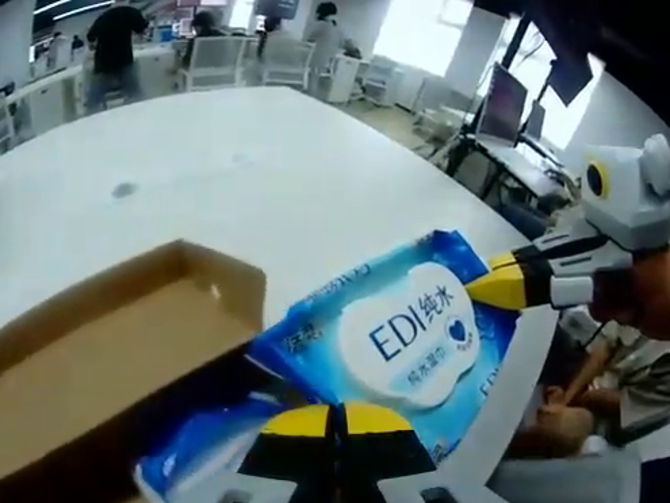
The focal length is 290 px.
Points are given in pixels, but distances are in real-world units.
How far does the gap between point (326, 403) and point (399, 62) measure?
533.6cm

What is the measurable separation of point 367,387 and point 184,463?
12.9cm

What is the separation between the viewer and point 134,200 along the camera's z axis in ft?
1.151

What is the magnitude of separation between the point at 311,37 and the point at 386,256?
3.547 m

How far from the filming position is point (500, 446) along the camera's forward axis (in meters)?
0.216

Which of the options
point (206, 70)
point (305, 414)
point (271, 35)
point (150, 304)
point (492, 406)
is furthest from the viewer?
point (271, 35)

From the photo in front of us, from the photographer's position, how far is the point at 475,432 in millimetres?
227

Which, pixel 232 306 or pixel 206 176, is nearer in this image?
pixel 232 306

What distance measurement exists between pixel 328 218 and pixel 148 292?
0.880 ft

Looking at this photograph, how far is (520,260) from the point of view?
7.09 inches

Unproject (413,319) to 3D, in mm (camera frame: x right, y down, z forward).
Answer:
(43, 37, 148)

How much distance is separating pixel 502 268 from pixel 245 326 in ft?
0.604

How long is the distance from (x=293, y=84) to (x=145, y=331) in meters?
3.166

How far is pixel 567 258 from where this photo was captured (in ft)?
0.491

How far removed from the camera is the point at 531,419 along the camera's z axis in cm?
54.6

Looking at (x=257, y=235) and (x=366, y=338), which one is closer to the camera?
(x=366, y=338)

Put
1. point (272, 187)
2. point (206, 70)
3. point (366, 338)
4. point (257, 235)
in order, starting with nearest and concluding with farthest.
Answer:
1. point (366, 338)
2. point (257, 235)
3. point (272, 187)
4. point (206, 70)

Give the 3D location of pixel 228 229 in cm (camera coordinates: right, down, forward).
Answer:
(-13.9, -3.1, 35.5)

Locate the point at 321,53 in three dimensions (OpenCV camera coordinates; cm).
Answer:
(-16.8, -240.5, 284.9)

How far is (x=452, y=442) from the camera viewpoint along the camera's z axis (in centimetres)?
11.6

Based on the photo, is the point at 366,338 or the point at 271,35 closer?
the point at 366,338

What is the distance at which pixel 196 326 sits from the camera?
0.181 metres

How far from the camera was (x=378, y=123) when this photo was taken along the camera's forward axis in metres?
3.410
